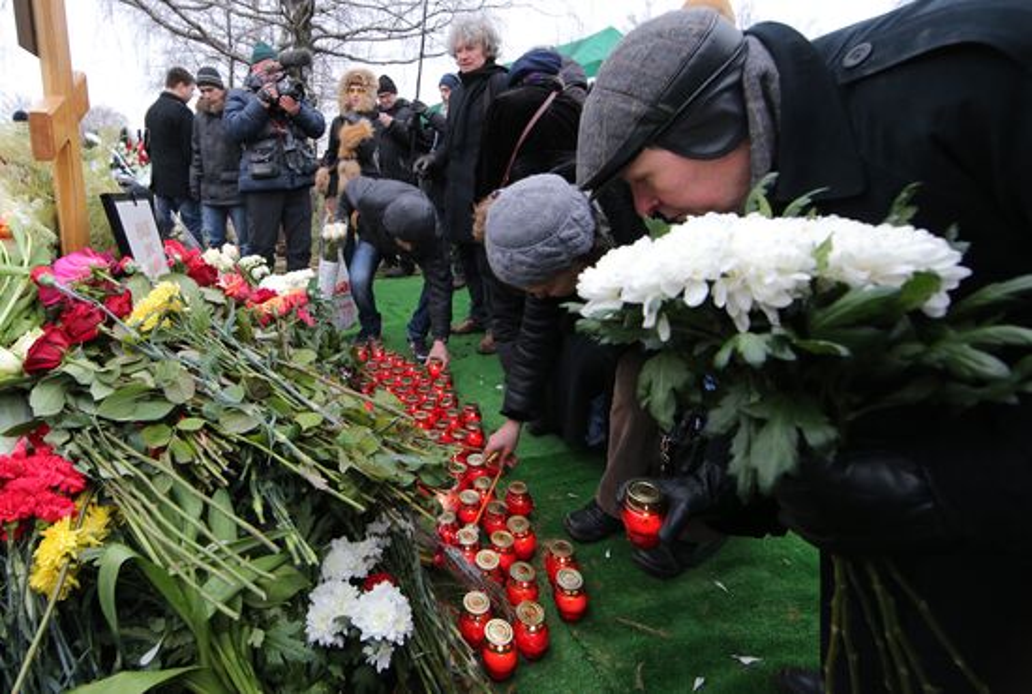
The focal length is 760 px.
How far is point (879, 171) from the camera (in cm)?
123.5
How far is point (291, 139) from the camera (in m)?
4.385
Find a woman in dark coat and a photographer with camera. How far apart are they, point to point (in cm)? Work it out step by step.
Woman in dark coat: pixel (466, 150), depth ≈ 375.7 cm
Photographer with camera: pixel (276, 152), depth ≈ 433.7 cm
Difference in the image plane ≈ 112.1 cm
Depth difference = 433.7 - 375.7 = 58.0 cm
Distance = sqrt(difference in the image plane^2 + depth difference^2) = sqrt(112.1^2 + 58.0^2) = 126.2 cm
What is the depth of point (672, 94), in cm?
131.5
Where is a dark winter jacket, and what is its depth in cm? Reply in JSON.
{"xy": [466, 147], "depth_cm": 375.3}
